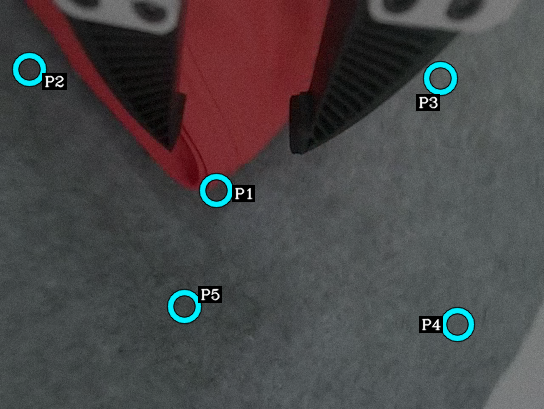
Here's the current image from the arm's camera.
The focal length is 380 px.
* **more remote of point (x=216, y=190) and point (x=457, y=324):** Point (x=457, y=324).
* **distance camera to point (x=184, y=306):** 7.7 inches.
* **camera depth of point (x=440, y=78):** 9.6 inches.
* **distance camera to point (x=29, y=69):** 6.9 inches.
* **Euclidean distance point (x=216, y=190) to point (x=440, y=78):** 6.4 inches.
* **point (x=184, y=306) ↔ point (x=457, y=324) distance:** 6.9 inches.
